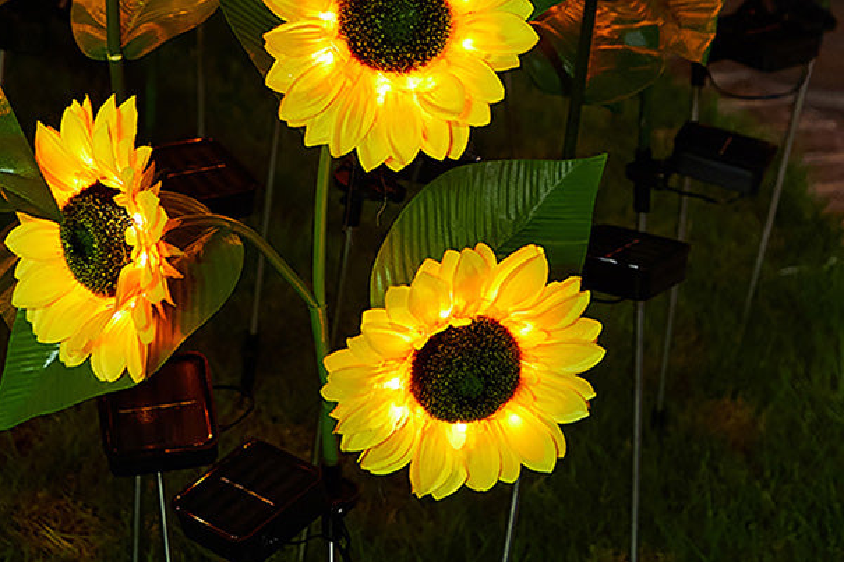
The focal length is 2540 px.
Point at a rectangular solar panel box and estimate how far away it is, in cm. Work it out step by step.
Pixel: (253, 502)
Opposite edges: (182, 527), (321, 479)
Apparent span = sqrt((321 - 182)^2 + (527 - 479)^2) = 147 px
Real span: about 8.1 cm
Depth = focal length * real span / apparent span = 2540 * 8.1 / 147 = 140.0 cm
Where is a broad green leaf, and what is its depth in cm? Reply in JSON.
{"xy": [175, 327], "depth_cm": 131.5}
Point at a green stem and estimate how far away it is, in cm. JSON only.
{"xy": [113, 21], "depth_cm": 140.4}
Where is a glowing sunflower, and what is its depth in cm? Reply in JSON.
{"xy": [392, 21], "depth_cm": 123.2}
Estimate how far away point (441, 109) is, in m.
1.23
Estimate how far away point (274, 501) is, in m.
1.40
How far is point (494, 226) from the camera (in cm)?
136.2
